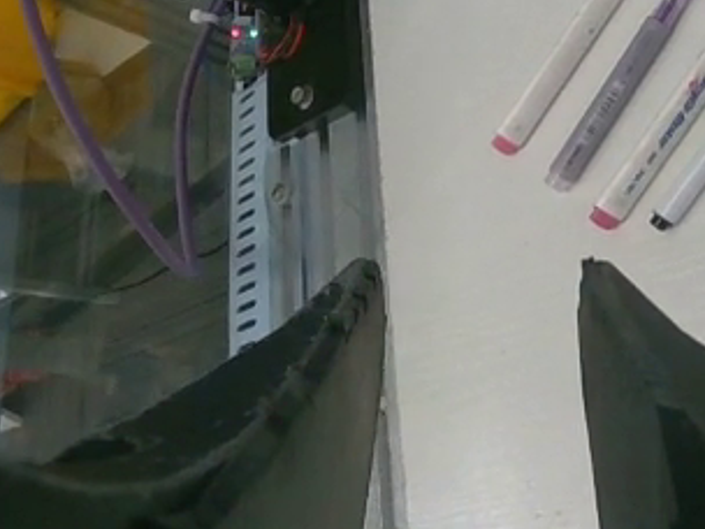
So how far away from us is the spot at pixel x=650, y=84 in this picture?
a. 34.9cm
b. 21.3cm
a
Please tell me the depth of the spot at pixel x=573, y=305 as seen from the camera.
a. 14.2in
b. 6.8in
a
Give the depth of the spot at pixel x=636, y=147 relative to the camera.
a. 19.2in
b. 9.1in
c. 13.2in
c
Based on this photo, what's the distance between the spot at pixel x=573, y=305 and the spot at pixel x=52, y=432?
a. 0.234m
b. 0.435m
b
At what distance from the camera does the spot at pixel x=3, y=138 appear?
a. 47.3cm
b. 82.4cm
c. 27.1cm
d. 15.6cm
b
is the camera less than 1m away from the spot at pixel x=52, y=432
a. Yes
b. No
a
